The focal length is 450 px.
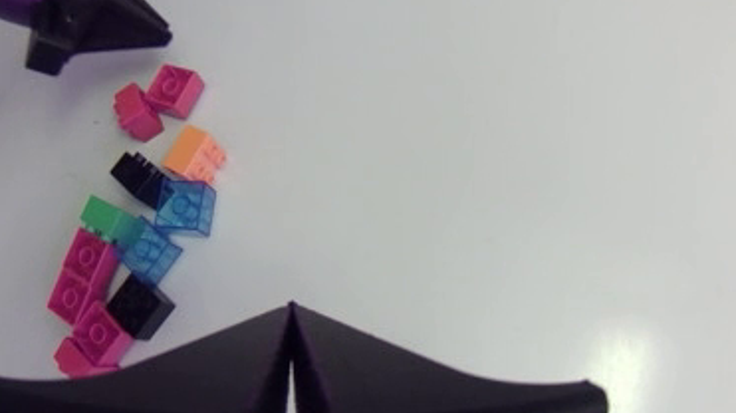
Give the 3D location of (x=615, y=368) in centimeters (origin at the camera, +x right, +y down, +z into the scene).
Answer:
(15.3, 9.6, 23.1)

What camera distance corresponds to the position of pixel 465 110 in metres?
0.289

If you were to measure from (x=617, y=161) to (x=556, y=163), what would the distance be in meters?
0.047

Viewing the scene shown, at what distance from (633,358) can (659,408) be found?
0.041 metres

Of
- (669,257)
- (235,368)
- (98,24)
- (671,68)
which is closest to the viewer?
(235,368)

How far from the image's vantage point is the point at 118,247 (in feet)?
0.831

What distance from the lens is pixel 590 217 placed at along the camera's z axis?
0.260 m

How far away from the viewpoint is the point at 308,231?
0.272 metres

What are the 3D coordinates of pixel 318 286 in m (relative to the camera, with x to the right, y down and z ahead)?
(-0.028, 0.047, 0.261)

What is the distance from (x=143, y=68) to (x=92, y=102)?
0.055 metres

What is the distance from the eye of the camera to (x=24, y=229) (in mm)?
292

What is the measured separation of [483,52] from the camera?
0.990 feet

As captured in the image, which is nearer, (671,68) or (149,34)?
(149,34)

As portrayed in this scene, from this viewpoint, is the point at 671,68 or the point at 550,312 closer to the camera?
the point at 550,312

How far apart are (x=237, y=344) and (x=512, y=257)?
0.203 m

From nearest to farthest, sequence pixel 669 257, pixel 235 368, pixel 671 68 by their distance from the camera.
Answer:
pixel 235 368 < pixel 669 257 < pixel 671 68

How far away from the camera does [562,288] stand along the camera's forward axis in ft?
0.817

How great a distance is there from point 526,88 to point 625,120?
77 mm

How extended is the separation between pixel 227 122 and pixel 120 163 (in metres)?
0.081

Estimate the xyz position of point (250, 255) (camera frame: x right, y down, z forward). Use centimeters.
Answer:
(-7.1, 3.0, 27.1)

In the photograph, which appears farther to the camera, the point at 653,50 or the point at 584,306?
the point at 653,50

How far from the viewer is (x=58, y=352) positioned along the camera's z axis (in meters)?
0.227

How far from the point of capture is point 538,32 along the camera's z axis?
0.304 metres
